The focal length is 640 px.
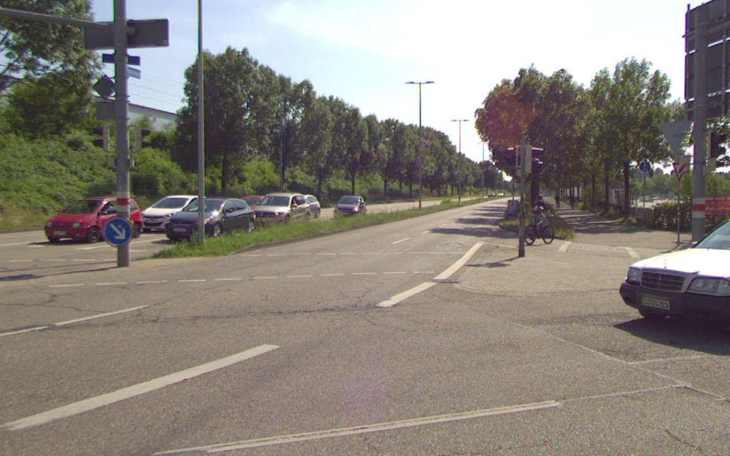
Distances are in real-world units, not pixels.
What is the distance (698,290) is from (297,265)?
9431 millimetres

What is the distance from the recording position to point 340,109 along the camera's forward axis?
243 ft

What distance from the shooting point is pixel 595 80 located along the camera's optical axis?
39.3 metres

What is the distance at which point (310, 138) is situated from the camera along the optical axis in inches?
2461

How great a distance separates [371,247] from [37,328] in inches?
513

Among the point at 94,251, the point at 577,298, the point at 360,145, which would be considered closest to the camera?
the point at 577,298

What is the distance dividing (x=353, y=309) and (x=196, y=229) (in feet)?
33.7

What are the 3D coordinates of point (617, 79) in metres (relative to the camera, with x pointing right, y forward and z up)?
(15.14, 37.44, 8.59)

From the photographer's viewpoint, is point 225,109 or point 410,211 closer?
point 410,211

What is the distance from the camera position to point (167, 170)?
181ft

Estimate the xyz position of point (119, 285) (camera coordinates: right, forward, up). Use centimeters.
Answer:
(-427, 1128, -96)

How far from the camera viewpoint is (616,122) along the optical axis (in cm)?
3577

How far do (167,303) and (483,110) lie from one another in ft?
89.9

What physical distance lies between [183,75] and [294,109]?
19.4 metres

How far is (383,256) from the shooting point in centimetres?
1718

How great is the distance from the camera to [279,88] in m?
59.5

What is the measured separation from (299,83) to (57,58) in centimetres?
3547

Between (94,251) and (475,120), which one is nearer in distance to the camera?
(94,251)

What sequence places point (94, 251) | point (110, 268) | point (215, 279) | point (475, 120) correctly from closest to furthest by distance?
point (215, 279) < point (110, 268) < point (94, 251) < point (475, 120)

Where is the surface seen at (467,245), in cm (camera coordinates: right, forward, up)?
(354, 2162, -56)

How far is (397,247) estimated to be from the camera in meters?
20.3

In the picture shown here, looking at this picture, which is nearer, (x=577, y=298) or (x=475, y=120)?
(x=577, y=298)

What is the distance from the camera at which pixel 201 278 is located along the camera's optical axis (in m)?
12.5
